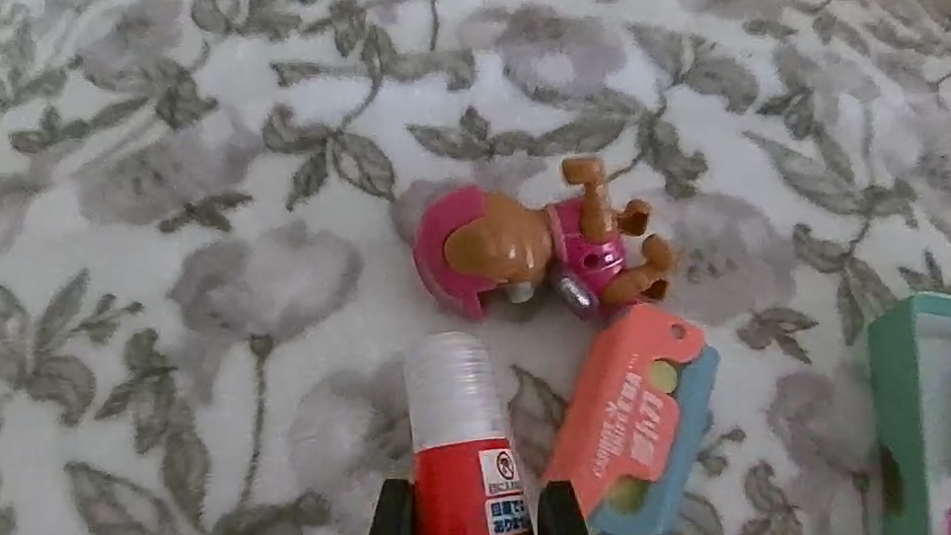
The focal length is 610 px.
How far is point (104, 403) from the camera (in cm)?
18.0
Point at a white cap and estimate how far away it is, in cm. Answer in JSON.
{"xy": [454, 399], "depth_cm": 11.3}
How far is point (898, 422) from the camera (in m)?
0.176
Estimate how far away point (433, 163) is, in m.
0.218
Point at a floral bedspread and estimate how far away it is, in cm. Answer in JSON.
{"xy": [59, 305], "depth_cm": 19.0}
